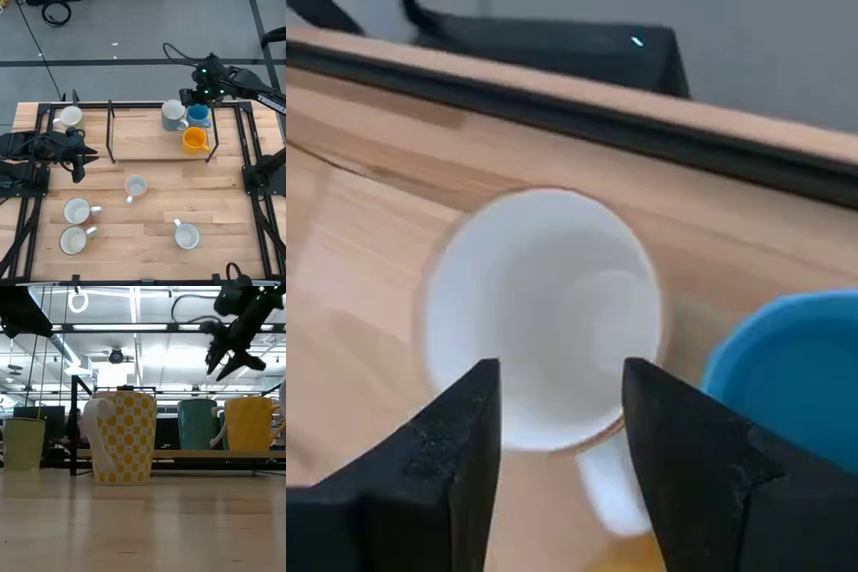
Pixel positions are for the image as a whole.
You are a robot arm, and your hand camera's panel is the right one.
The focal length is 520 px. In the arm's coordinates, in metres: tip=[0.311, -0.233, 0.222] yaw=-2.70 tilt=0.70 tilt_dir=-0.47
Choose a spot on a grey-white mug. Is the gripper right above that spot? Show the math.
Grey-white mug: pixel (539, 302)
Going straight down, the gripper lands at: (710, 380)
Gap right in the image ≈ -0.041 m
Gap up in the image ≈ 0.028 m
Image right, in the arm's axes = (cos(yaw), sin(yaw)) = (cos(-2.70), sin(-2.70)) = (-0.904, -0.427)
Image up, in the arm's axes = (-sin(yaw), cos(yaw)) = (0.427, -0.904)
Move = gap right × image right + gap up × image up = -0.041 × (-0.904, -0.427) + 0.028 × (0.427, -0.904) = (0.049, -0.008) m
New position = tip + move = (0.311, -0.233) + (0.049, -0.008) = (0.360, -0.241) m
Length of the move = √(0.049² + (-0.008)²) = 0.050 m
Lined up (within 0.02 m)? 0.050 ≥ 0.02, so no
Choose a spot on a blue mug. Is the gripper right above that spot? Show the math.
Blue mug: pixel (856, 382)
Going straight down, the gripper lands at: (710, 380)
Gap right in the image ≈ 0.069 m
Gap up in the image ≈ -0.002 m
Image right, in the arm's axes = (cos(yaw), sin(yaw)) = (cos(-2.70), sin(-2.70)) = (-0.904, -0.427)
Image up, in the arm's axes = (-sin(yaw), cos(yaw)) = (0.427, -0.904)
Move = gap right × image right + gap up × image up = 0.069 × (-0.904, -0.427) + (-0.002) × (0.427, -0.904) = (-0.063, -0.028) m
New position = tip + move = (0.311, -0.233) + (-0.063, -0.028) = (0.248, -0.261) m
Length of the move = √((-0.063)² + (-0.028)²) = 0.069 m
Lined up (within 0.02 m)? 0.069 ≥ 0.02, so no
